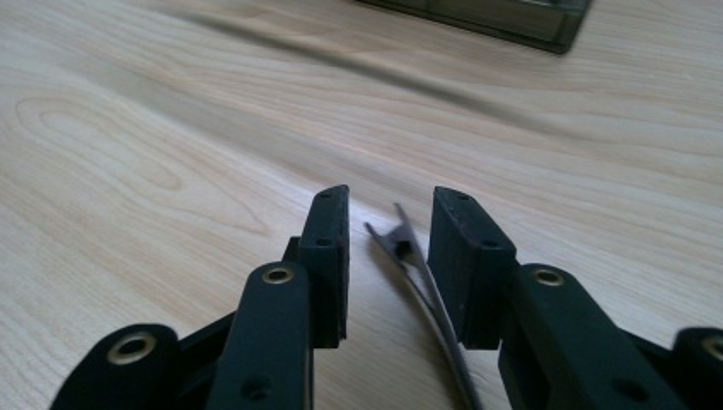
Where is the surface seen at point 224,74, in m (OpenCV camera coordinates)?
(-0.075, -0.071, 0.203)

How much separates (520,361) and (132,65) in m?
0.244

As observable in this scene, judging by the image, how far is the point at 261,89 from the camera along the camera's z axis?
0.634 feet

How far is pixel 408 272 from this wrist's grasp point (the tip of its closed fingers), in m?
0.027

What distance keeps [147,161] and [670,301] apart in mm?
211

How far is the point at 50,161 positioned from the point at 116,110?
3.9 cm

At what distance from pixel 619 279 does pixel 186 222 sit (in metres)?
0.161

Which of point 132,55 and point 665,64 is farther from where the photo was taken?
point 132,55

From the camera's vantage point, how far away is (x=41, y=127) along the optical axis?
0.620 feet

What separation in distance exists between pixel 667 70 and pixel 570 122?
0.064 meters

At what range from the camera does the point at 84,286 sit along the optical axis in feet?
0.447

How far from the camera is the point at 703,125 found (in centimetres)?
15.9

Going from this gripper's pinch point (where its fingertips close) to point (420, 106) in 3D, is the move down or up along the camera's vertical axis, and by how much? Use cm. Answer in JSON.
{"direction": "up", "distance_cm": 5.4}

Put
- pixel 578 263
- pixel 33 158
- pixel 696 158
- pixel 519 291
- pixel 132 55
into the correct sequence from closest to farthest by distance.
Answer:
pixel 519 291 → pixel 578 263 → pixel 696 158 → pixel 33 158 → pixel 132 55

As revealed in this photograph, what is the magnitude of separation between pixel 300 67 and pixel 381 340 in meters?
0.150

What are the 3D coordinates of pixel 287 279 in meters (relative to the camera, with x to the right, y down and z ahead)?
(-0.014, 0.014, 0.068)

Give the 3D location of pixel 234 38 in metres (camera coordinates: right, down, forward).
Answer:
(-0.076, -0.100, 0.222)

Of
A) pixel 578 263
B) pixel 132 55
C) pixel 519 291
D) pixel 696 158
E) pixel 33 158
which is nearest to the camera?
pixel 519 291

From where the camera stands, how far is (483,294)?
0.243 feet

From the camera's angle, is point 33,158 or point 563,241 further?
point 33,158

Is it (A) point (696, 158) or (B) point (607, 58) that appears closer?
(A) point (696, 158)

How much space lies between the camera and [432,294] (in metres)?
0.126

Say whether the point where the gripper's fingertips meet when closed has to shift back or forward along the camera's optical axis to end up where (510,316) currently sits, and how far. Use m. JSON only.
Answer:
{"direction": "back", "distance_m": 0.042}

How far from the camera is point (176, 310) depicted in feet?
0.423

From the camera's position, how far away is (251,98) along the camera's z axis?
19.0 cm

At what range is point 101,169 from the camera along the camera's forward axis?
0.169 meters

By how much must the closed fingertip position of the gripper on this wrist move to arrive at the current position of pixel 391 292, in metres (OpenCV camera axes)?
(0.002, 0.024, 0.015)
